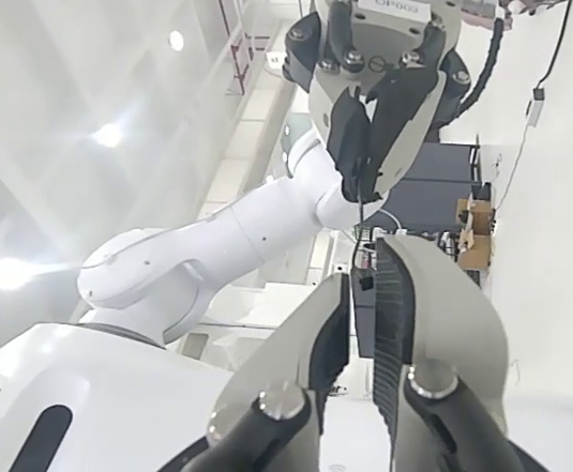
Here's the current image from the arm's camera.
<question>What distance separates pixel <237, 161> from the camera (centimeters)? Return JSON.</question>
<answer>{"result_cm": 742.4}</answer>
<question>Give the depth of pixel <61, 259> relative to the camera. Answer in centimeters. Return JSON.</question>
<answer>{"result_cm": 569.9}</answer>
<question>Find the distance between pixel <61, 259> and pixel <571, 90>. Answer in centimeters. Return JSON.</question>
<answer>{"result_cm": 525.1}</answer>
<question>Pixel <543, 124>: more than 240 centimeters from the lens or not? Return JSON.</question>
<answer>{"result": true}</answer>
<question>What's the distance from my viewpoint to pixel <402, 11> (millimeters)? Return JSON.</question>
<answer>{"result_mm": 230}</answer>
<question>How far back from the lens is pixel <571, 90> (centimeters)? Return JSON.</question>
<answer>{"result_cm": 252.9}</answer>
